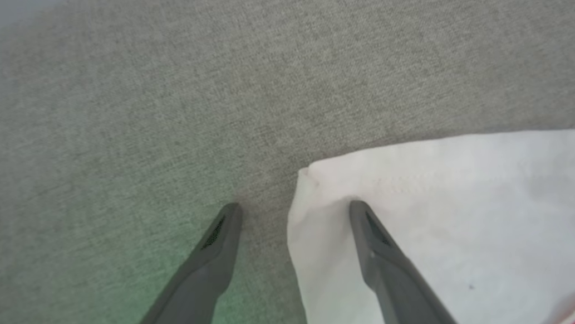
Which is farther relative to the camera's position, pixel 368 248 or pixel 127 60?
pixel 127 60

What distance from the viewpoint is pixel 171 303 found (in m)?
0.064

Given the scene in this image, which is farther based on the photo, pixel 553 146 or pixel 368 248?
pixel 553 146

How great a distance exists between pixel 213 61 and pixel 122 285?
10.5 cm

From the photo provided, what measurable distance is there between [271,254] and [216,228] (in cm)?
3.3

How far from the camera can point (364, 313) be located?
0.105 metres

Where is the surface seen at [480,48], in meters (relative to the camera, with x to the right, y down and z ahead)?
(0.095, -0.056, 0.127)

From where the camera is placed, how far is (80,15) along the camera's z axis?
13.0 cm

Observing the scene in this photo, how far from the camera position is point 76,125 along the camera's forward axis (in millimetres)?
125

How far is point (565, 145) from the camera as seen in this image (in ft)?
0.364

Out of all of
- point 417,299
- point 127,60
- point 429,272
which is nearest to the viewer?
point 417,299

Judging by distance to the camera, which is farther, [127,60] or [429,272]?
[127,60]

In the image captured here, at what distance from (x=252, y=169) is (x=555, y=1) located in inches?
7.18

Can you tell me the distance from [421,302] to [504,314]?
8.4cm

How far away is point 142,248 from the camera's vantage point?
11.7 cm

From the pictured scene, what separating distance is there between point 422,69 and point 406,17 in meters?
0.028

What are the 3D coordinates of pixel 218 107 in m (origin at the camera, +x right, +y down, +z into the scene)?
(-0.031, -0.024, 0.124)

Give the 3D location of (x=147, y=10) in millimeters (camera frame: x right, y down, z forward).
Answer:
(-67, -73, 132)

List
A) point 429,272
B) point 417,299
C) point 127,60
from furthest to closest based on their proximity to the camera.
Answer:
point 127,60, point 429,272, point 417,299

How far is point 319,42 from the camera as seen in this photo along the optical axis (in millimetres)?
128

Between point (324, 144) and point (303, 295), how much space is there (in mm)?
65

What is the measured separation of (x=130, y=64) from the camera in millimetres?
128

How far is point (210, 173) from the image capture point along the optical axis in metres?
0.120
